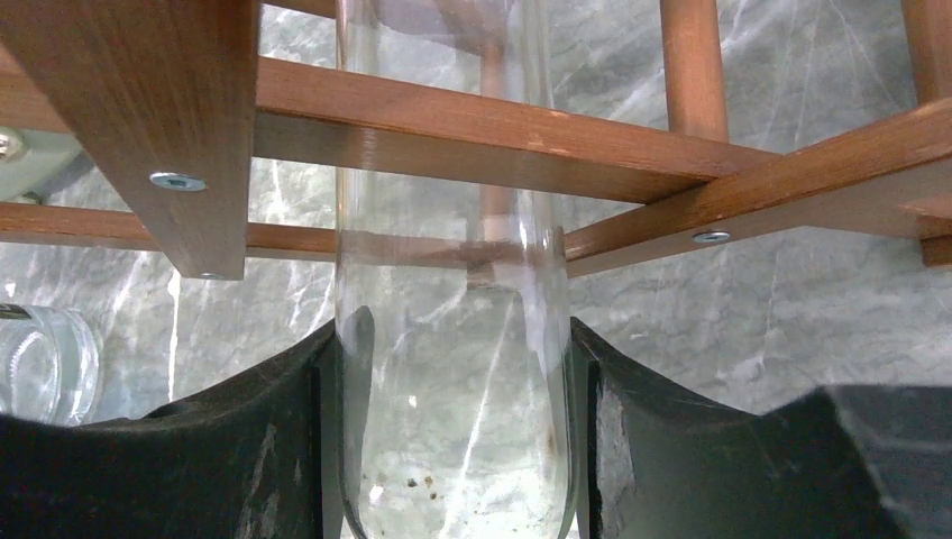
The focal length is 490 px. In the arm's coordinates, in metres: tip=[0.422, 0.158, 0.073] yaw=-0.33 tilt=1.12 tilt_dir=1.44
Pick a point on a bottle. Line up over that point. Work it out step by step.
Bottle: pixel (454, 283)
Where the gripper would land: (466, 328)
Error right in the picture ≈ 0.018 m (as if seen from straight overhead; perspective puts the point's pixel left of the landing spot)
Error up in the picture ≈ 0.005 m
Picture right, in the arm's axes = (cos(yaw), sin(yaw)) = (cos(-0.33), sin(-0.33)) = (0.946, -0.324)
Picture up, in the arm's axes = (-sin(yaw), cos(yaw)) = (0.324, 0.946)
Move = error right * picture right + error up * picture up = 0.018 * (0.946, -0.324) + 0.005 * (0.324, 0.946) = (0.019, -0.001) m
Target = tip + move = (0.422, 0.158) + (0.019, -0.001) = (0.441, 0.157) m
Length of the move = sqrt(0.019^2 + (-0.001)^2) = 0.019 m
Lined up to begin with (within 0.02 m)? 0.019 < 0.02, so yes
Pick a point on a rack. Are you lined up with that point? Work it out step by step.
Rack: pixel (170, 100)
Where the gripper would land: (466, 328)
Error right in the picture ≈ 0.010 m (as if seen from straight overhead; perspective puts the point's pixel left of the landing spot)
Error up in the picture ≈ 0.017 m
Picture right, in the arm's axes = (cos(yaw), sin(yaw)) = (cos(-0.33), sin(-0.33)) = (0.946, -0.324)
Picture up, in the arm's axes = (-sin(yaw), cos(yaw)) = (0.324, 0.946)
Move = error right * picture right + error up * picture up = 0.010 * (0.946, -0.324) + 0.017 * (0.324, 0.946) = (0.015, 0.013) m
Target = tip + move = (0.422, 0.158) + (0.015, 0.013) = (0.437, 0.171) m
Length of the move = sqrt(0.015^2 + 0.013^2) = 0.01985 m
Lined up (within 0.02 m)? 0.01985 < 0.02, so yes
